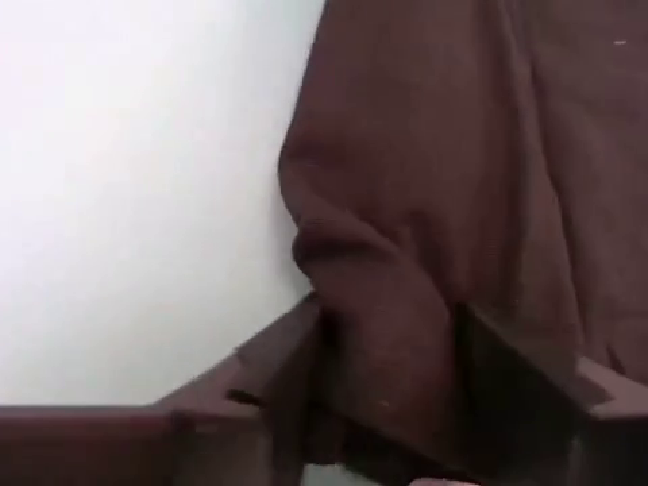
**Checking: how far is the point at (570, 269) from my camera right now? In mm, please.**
Depth: 107mm.

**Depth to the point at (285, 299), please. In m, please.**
Its depth is about 0.11m.

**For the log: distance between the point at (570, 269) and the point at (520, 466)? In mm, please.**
They're about 53mm apart.

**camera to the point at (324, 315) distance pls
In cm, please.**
It's roughly 10cm from the lens.

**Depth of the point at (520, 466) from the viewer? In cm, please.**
8cm.

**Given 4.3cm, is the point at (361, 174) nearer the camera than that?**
No

